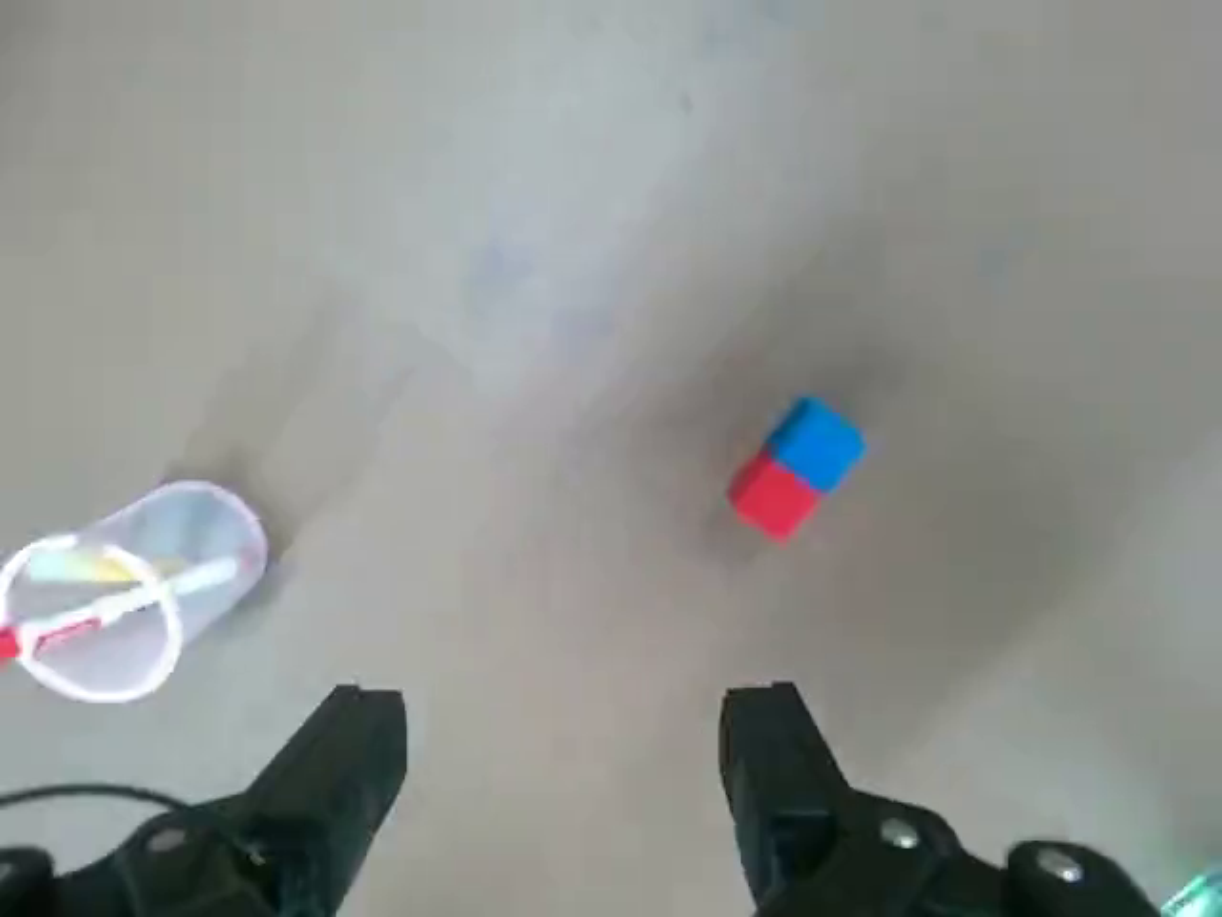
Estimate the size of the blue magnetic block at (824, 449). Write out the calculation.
Real size ≈ 4.5 cm
Edges: (783, 419), (848, 468)
Size in the image = √((848 - 783)² + (468 - 419)²) = 81 px
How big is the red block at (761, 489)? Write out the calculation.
Real size ≈ 4.5 cm
Edges: (739, 471), (801, 523)
Size in the image = √((801 - 739)² + (523 - 471)²) = 81 px
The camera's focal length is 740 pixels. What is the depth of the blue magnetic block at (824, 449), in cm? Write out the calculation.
Depth = focal length × real size / size in the image = 740 × 4.5 / 81 = 41.1 cm
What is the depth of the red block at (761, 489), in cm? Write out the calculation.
Depth = focal length × real size / size in the image = 740 × 4.5 / 81 = 41.1 cm
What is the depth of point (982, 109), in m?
0.37
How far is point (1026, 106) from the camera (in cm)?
37.3
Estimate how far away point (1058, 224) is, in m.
0.39
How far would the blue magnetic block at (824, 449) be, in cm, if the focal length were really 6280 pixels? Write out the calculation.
Depth = focal length × real size / size in the image = 6280 × 4.5 / 81 = 348.9 cm
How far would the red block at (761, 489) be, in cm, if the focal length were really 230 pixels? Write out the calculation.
Depth = focal length × real size / size in the image = 230 × 4.5 / 81 = 12.8 cm
